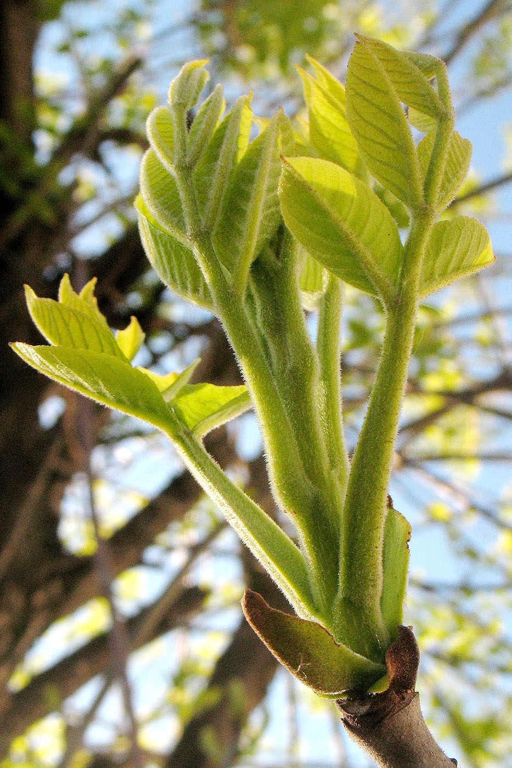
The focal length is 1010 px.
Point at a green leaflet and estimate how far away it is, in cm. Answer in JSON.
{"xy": [251, 203], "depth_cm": 16.4}
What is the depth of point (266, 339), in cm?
16.9
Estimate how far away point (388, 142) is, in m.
0.155
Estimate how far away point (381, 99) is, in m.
0.156
